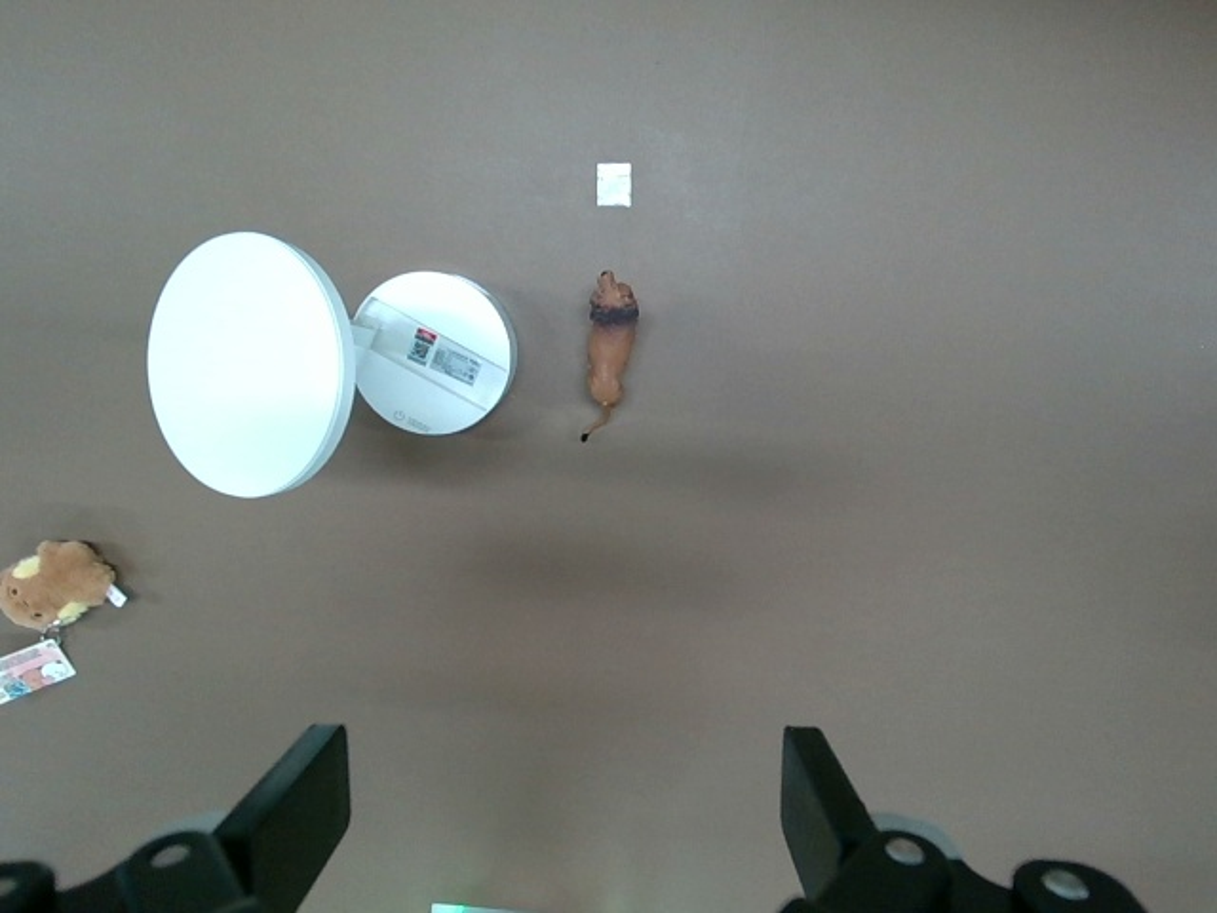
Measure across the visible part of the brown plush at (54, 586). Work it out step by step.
Physical size ≈ 5.7 cm
Edge pixels: (33, 556), (77, 618)
Apparent size = √((77 - 33)² + (618 - 556)²) = 76 px
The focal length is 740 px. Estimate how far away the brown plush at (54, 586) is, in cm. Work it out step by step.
Distance = focal length · physical size / apparent size = 740 · 5.7 / 76 = 55.5 cm
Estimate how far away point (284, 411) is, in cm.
31.4
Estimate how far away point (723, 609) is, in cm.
60.6
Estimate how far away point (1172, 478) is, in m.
0.583
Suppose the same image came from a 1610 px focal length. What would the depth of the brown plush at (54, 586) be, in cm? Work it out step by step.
Distance = focal length · physical size / apparent size = 1610 · 5.7 / 76 = 120.8 cm
